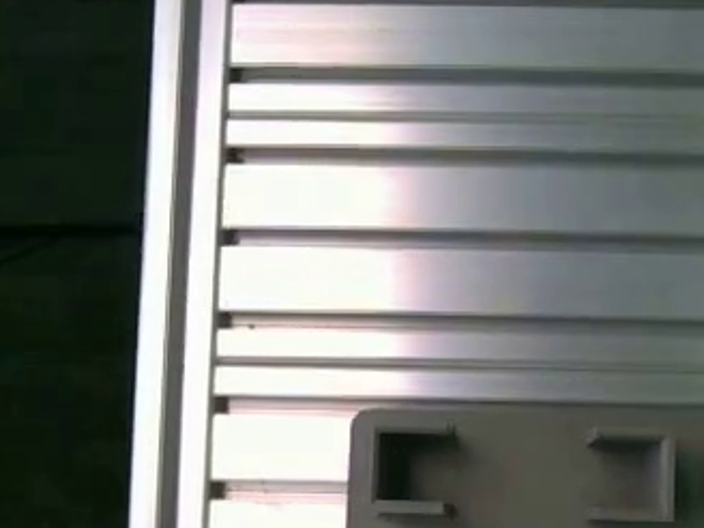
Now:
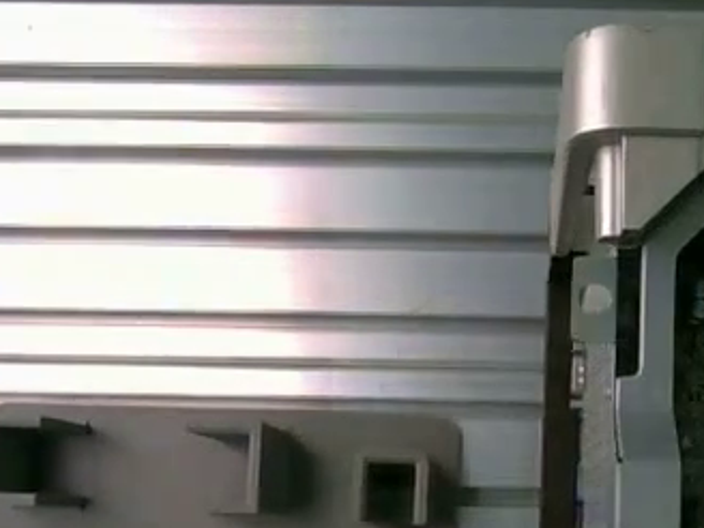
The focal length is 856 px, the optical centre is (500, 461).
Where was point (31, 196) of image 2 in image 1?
[384, 199]
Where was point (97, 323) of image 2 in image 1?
[455, 328]
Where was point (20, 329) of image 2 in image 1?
[376, 334]
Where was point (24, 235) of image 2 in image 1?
[378, 238]
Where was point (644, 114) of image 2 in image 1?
out of view
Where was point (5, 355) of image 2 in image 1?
[361, 360]
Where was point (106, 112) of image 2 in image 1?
[458, 115]
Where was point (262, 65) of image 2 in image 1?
[616, 70]
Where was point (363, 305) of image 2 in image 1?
out of view
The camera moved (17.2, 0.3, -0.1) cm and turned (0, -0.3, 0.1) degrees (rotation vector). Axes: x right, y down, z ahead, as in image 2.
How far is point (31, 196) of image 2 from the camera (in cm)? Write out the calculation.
Same point in image 1: (384, 199)
Lens distortion: small
Without the rotation = (384, 199) rotated by (0, 0.3, -0.1) degrees = (388, 199)
Shift in x = 388 - 31 = 357 px
Pixels from centre = 388 - 500 = -112 px
Depth = (focal length * move right - pixels from centre * move ahead) / shift = (856 * 17.2 - (-112) * (-0.1)) / 357 = (14723.2 - 11.2) / 357 = 14712 / 357 = 41.2 cm
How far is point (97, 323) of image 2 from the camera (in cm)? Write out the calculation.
Same point in image 1: (455, 328)
Lens distortion: small
Without the rotation = (455, 328) rotated by (0, 0.3, -0.1) degrees = (459, 328)
Shift in x = 459 - 97 = 362 px
Pixels from centre = 459 - 500 = -41 px
Depth = (focal length * move right - pixels from centre * move ahead) / shift = (856 * 17.2 - (-41) * (-0.1)) / 362 = (14723.2 - 4.1) / 362 = 14719.1 / 362 = 40.7 cm
